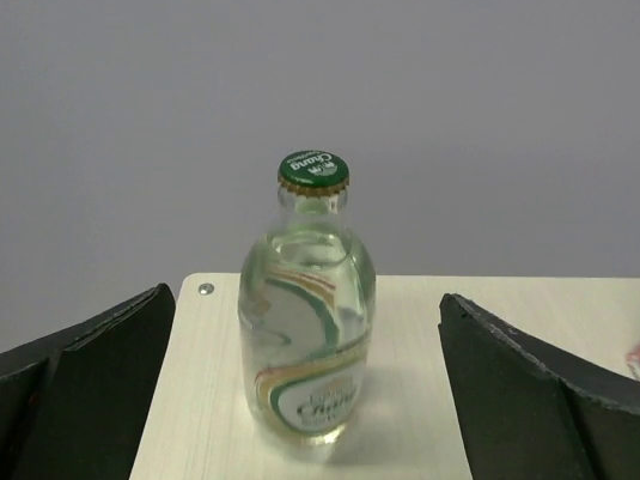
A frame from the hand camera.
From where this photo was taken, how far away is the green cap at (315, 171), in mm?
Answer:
Approx. 182mm
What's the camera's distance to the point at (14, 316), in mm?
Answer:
Approx. 574mm
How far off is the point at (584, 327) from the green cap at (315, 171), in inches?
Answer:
Approx. 11.2in
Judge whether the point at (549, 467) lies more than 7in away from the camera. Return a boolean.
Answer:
False
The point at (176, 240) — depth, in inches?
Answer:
Approx. 20.1in
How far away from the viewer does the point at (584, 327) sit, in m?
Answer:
Approx. 0.354m
